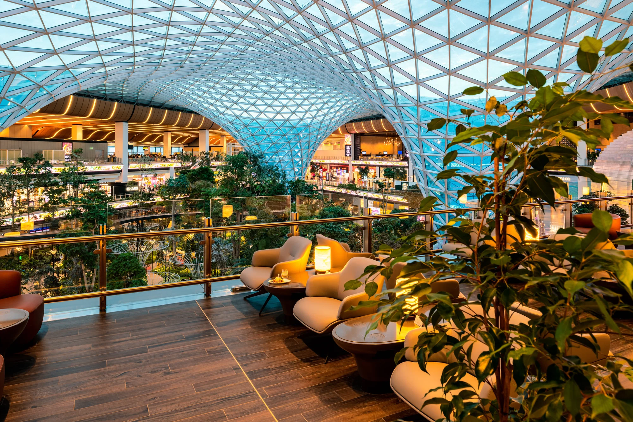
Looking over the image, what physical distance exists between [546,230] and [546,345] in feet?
40.5

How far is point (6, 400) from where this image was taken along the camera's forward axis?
404cm

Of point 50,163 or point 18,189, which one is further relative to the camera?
point 50,163

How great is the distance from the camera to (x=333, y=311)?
17.4 feet

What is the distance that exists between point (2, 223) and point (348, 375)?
10.4 metres

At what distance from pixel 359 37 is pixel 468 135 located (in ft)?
63.3

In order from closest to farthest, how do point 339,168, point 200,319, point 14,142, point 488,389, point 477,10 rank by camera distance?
point 488,389
point 200,319
point 477,10
point 14,142
point 339,168

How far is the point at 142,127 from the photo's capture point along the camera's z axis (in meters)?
56.7

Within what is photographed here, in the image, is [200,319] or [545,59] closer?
[200,319]

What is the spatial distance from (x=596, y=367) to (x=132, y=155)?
66.0m

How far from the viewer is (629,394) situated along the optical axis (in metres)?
1.21

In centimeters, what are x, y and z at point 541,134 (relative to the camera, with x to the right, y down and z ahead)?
(86, -29, 159)

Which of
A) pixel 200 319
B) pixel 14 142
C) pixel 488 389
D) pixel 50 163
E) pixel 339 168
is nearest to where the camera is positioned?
pixel 488 389

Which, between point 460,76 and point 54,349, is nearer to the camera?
point 54,349

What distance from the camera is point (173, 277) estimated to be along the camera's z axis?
24.5 feet

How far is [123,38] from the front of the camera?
67.1ft

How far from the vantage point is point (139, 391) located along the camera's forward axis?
13.8 feet

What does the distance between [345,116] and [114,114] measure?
23.1 meters

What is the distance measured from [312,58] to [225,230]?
60.9 ft

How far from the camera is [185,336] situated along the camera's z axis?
5.62 metres

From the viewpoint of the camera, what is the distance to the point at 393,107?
2364cm

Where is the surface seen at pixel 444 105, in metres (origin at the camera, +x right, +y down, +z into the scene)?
(6.67, -5.51, 21.67)

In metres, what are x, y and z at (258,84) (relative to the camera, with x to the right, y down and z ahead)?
(-4.81, -10.55, 34.66)
